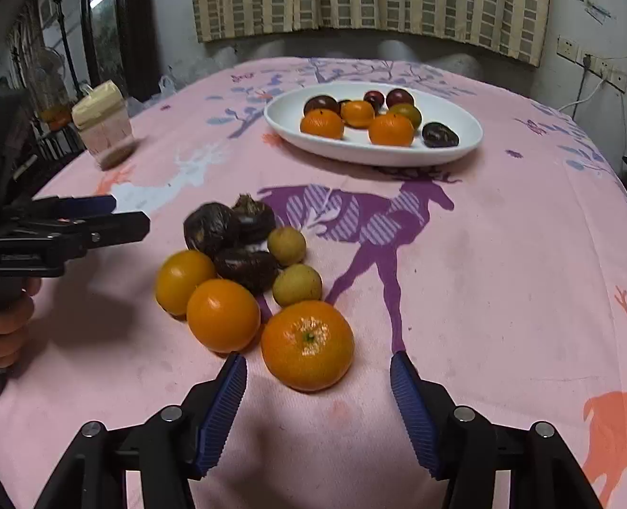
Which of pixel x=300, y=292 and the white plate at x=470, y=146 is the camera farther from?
The more distant is the white plate at x=470, y=146.
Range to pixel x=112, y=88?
Around 0.291 m.
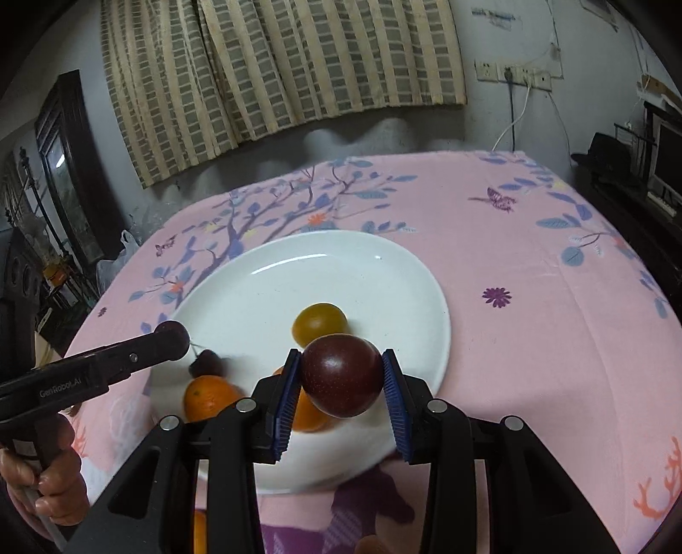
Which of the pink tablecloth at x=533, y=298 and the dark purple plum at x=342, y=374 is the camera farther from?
The more distant is the pink tablecloth.
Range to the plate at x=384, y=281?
Around 0.236 m.
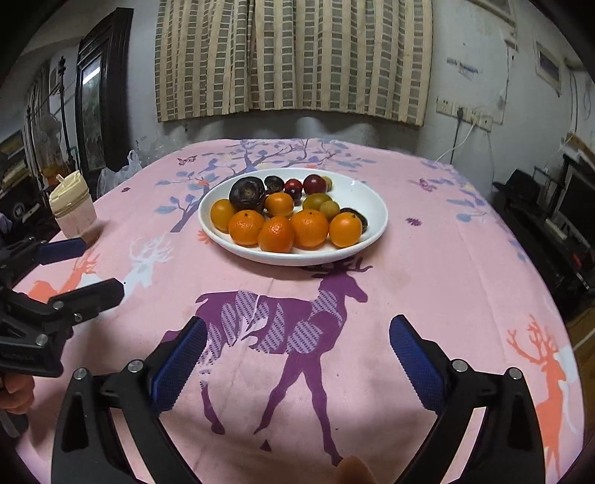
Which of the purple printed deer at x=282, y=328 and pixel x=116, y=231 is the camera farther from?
The more distant is pixel x=116, y=231.
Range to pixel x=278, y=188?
Around 0.355 m.
